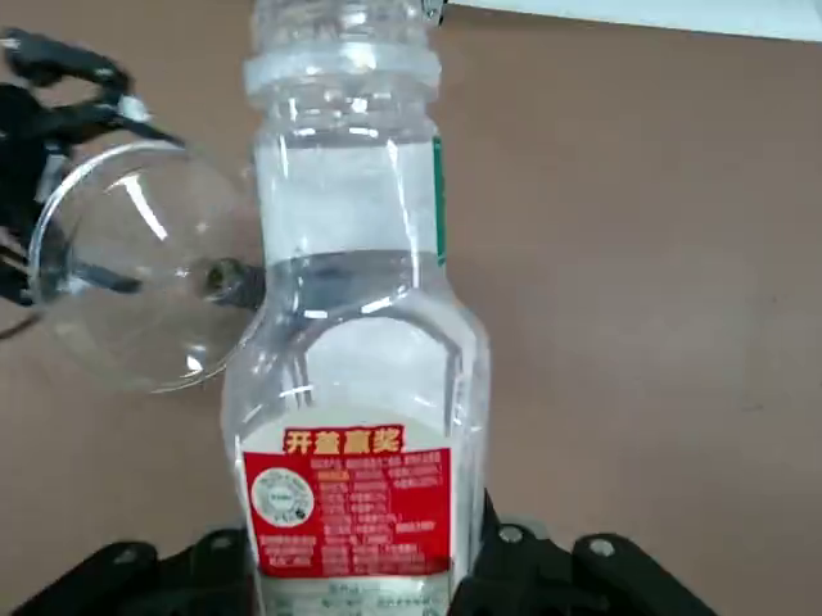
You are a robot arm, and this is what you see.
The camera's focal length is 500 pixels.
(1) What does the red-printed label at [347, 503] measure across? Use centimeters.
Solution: 3.9 cm
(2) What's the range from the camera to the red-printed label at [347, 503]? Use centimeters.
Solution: 9.6 cm
